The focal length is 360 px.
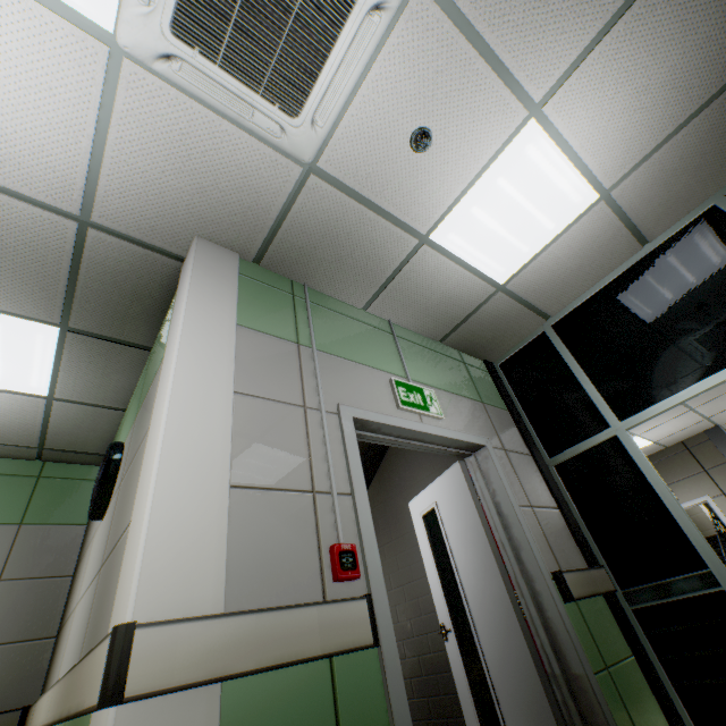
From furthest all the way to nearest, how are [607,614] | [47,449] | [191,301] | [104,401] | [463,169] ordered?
1. [47,449]
2. [104,401]
3. [607,614]
4. [463,169]
5. [191,301]

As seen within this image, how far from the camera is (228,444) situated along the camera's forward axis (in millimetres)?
1646

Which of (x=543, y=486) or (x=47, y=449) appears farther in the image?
(x=47, y=449)

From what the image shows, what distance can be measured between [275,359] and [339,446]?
0.65 metres

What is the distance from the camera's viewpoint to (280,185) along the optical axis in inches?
89.4

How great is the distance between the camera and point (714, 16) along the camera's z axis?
2.01m

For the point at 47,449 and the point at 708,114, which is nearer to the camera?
the point at 708,114

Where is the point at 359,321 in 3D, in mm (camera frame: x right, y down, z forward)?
(-33, -348, 3055)

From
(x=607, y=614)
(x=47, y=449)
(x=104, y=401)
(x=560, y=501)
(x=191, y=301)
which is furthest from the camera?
(x=47, y=449)

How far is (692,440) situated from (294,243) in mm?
9645

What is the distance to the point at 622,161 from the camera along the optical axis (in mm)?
2580

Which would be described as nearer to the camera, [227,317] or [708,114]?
[227,317]

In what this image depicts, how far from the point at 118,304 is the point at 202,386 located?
1.52 meters

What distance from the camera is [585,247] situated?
3.14m

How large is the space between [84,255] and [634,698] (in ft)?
14.8

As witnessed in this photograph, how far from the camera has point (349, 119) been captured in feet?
6.77

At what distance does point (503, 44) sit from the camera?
193 centimetres

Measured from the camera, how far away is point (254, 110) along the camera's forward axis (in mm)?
1900

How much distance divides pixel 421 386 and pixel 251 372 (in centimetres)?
145

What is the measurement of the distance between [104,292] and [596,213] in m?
3.78

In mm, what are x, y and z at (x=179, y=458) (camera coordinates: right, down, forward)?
(-746, 390, 1479)

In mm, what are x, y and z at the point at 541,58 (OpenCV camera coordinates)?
(988, -1685, 2008)

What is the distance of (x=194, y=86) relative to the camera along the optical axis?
70.5 inches
